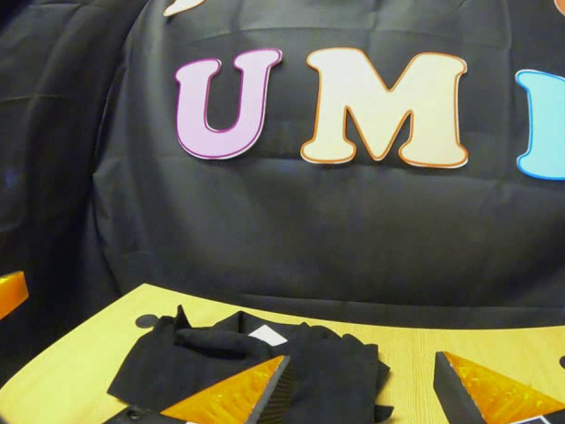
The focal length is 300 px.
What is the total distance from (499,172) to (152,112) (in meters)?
0.90

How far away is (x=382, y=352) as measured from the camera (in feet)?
1.33

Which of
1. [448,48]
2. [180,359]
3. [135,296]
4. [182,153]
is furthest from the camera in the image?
[182,153]

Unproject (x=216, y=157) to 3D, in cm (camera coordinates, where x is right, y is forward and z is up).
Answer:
(-16.3, 72.1, 15.3)

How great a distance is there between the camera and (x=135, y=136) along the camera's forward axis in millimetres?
814

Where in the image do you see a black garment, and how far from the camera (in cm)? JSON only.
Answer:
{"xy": [317, 389], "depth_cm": 33.0}

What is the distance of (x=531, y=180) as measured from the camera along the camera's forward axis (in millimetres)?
482

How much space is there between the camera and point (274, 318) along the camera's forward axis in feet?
1.84

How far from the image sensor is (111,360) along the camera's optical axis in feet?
1.28

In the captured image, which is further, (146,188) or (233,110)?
(146,188)

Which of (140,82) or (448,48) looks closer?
(448,48)

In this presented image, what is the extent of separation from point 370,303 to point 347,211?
0.825 ft

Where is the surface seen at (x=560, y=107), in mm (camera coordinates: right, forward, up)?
(580, 422, 305)

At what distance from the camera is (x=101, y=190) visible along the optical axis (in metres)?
0.87

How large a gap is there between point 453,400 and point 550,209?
649 millimetres

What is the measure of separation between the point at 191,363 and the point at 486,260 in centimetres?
62.9

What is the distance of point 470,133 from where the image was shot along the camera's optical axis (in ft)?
1.73

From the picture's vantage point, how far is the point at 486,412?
0.06 m
